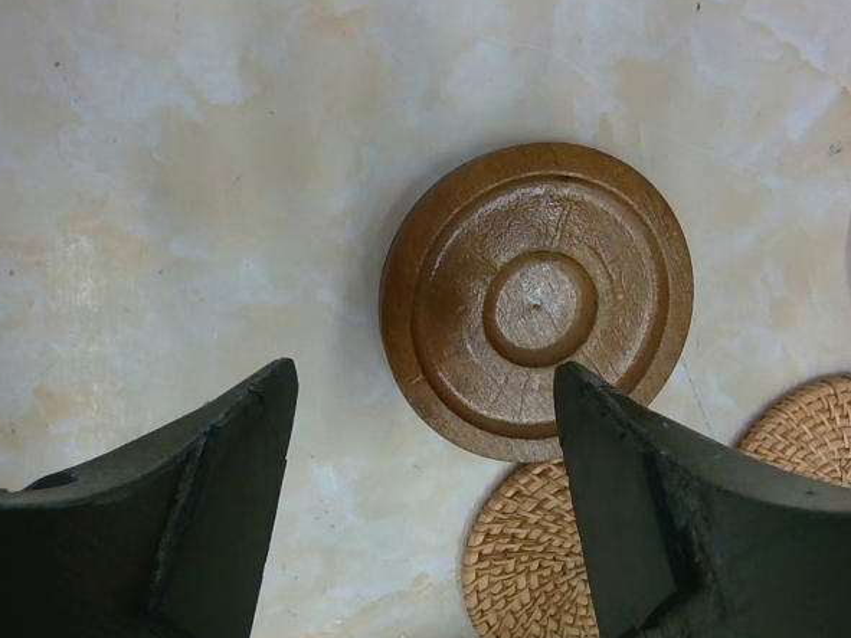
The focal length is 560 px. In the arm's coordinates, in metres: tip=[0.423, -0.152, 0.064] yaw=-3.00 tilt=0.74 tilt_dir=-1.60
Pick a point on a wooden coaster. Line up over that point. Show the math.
Wooden coaster: at (545, 257)
Going straight down, the gripper lands at: (410, 347)
Error right in the image: about 0.047 m
Error up in the image: about 0.029 m
Image right, in the arm's axes = (cos(yaw), sin(yaw)) = (cos(-3.00), sin(-3.00)) = (-0.990, -0.141)
Image up, in the arm's axes = (-sin(yaw), cos(yaw)) = (0.141, -0.990)
Move = error right * image right + error up * image up = 0.047 * (-0.990, -0.141) + 0.029 * (0.141, -0.990) = (-0.042, -0.035) m
New position = tip + move = (0.423, -0.152) + (-0.042, -0.035) = (0.381, -0.187) m
Length of the move = sqrt((-0.042)^2 + (-0.035)^2) = 0.055 m
Lined up before moving (within 0.02 m)? 0.055 >= 0.02, so no
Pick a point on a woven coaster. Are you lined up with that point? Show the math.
Woven coaster: at (524, 576)
Going straight down, the gripper lands at: (410, 347)
Error right in the image: about 0.044 m
Error up in the image: about -0.093 m
Image right, in the arm's axes = (cos(yaw), sin(yaw)) = (cos(-3.00), sin(-3.00)) = (-0.990, -0.141)
Image up, in the arm's axes = (-sin(yaw), cos(yaw)) = (0.141, -0.990)
Move = error right * image right + error up * image up = 0.044 * (-0.990, -0.141) + (-0.093) * (0.141, -0.990) = (-0.057, 0.086) m
New position = tip + move = (0.423, -0.152) + (-0.057, 0.086) = (0.366, -0.066) m
Length of the move = sqrt((-0.057)^2 + 0.086^2) = 0.103 m
Lined up (within 0.02 m)? 0.103 >= 0.02, so no
